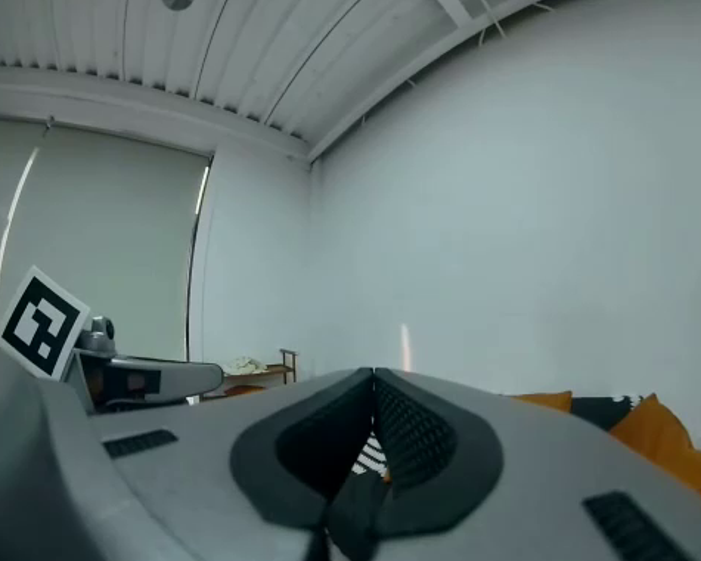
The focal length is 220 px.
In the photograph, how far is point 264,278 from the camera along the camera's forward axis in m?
1.889

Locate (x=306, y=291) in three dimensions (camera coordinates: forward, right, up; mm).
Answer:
(2101, -418, -108)

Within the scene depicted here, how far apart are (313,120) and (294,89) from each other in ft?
1.321

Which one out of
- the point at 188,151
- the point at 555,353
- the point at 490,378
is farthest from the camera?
the point at 188,151

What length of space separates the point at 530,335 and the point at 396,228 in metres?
0.976

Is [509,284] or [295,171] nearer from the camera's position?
[509,284]

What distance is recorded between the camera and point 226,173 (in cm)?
173.4

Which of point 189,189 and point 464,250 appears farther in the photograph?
point 189,189

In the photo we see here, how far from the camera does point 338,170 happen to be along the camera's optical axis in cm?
195.2

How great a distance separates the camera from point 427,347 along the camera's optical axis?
3.888 feet

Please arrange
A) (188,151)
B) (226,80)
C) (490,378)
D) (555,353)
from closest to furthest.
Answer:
(555,353), (490,378), (226,80), (188,151)

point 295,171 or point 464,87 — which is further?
point 295,171

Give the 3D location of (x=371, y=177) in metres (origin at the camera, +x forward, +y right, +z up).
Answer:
(1.602, 0.153, 0.795)

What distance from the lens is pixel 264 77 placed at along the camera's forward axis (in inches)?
52.07

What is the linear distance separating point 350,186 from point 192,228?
4.587 feet

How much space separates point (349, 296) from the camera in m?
1.723

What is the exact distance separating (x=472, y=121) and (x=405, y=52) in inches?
32.33

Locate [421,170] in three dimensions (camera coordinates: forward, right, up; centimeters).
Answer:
(124.6, 44.2, 69.1)

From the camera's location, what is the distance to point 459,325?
1043 millimetres

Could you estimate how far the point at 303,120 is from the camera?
184.8 cm

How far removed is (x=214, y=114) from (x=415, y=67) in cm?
177.3

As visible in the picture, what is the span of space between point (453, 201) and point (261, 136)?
1906mm

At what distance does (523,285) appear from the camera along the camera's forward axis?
80.8 centimetres
